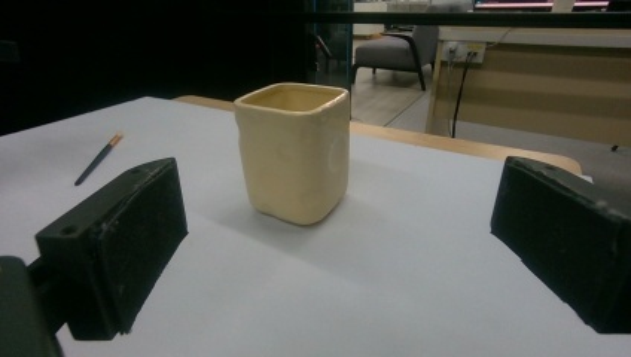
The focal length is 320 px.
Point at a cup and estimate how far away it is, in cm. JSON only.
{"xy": [295, 152], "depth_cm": 25.7}
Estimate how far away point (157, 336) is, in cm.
20.6
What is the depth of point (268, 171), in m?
0.277
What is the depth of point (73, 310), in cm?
6.1
